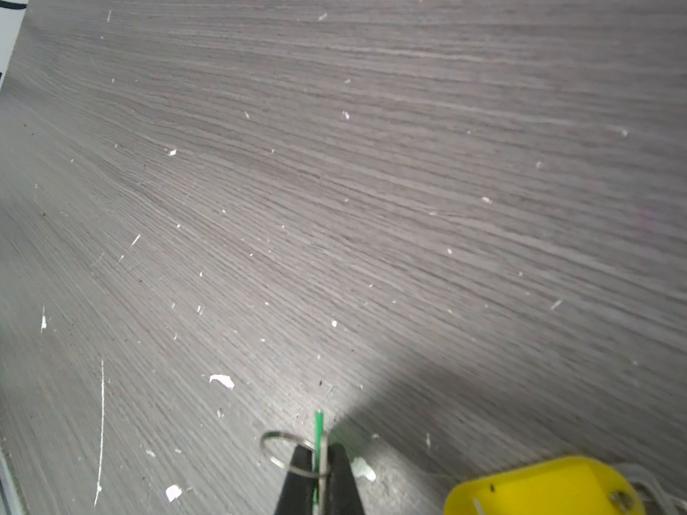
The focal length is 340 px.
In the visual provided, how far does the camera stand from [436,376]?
0.11 m

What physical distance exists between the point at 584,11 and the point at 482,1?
0.108 ft

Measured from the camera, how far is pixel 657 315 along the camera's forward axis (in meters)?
0.09

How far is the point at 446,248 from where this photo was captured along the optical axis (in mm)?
120

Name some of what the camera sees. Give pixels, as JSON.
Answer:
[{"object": "green key", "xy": [319, 428]}]

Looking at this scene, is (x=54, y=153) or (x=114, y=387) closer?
(x=114, y=387)

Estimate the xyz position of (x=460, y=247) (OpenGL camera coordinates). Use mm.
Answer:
(39, 3, -118)

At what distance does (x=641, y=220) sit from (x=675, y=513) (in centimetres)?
6.8

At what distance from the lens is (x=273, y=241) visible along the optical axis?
155 millimetres

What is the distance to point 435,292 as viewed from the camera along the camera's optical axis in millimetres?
119

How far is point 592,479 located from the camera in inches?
3.48

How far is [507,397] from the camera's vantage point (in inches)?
4.09

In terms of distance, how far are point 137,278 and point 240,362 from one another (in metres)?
0.10

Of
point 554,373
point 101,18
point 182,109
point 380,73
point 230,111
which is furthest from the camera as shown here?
point 101,18

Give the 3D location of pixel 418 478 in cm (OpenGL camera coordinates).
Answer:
(2.4, -6.8, -11.0)

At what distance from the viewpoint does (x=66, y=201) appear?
26.2cm

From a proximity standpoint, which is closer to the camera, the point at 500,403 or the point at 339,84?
the point at 500,403

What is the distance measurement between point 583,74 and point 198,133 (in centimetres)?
18.0
